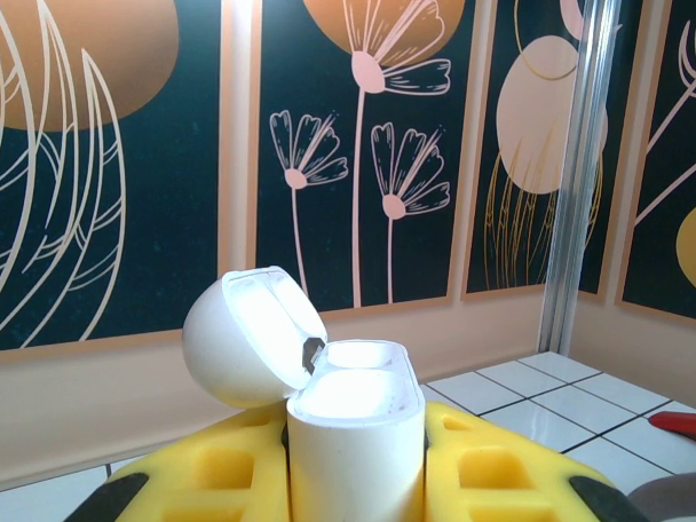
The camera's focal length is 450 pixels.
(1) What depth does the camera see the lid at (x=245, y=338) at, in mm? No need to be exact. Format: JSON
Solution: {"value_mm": 77}
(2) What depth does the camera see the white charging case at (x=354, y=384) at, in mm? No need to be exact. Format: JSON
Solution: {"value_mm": 75}
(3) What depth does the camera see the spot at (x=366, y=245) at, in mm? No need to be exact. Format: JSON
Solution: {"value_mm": 596}
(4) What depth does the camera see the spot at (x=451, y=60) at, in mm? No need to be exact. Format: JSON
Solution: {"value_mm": 613}
